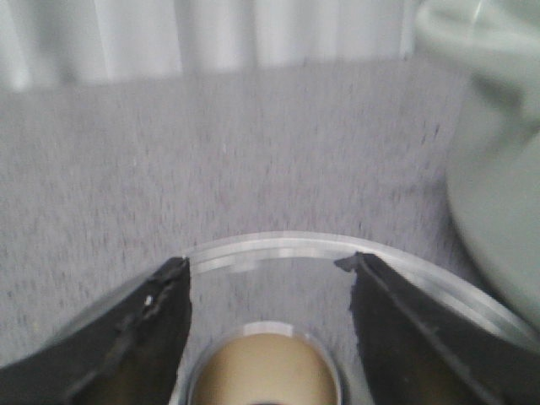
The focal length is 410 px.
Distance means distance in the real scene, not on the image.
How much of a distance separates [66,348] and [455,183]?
194 mm

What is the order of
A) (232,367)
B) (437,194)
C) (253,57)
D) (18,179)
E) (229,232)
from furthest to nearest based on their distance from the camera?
1. (253,57)
2. (18,179)
3. (437,194)
4. (229,232)
5. (232,367)

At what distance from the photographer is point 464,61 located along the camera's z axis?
146 mm

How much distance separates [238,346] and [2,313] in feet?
0.536

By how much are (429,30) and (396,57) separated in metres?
0.402

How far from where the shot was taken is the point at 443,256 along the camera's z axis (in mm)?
235

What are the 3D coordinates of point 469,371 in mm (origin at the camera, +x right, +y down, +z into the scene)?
(30, 28, 64)

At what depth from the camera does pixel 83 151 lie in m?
0.370

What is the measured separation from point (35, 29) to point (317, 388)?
1.699 ft

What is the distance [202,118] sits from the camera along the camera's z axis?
16.35 inches

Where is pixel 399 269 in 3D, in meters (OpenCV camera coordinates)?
(0.071, 0.046, 0.228)

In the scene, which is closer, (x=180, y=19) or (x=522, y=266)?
(x=522, y=266)

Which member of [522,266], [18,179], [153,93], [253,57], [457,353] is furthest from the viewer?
[253,57]

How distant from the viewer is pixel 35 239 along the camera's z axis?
0.885ft

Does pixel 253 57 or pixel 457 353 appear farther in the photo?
pixel 253 57

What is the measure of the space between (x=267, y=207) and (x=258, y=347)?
0.165 metres

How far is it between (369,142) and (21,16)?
0.409 metres

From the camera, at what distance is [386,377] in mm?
90

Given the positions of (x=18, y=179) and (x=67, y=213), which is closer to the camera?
(x=67, y=213)

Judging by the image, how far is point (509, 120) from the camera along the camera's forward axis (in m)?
0.160

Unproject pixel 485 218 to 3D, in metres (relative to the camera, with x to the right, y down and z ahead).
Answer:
(0.094, 0.015, 0.184)

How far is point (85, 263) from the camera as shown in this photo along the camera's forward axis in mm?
247

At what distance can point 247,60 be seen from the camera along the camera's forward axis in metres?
0.530
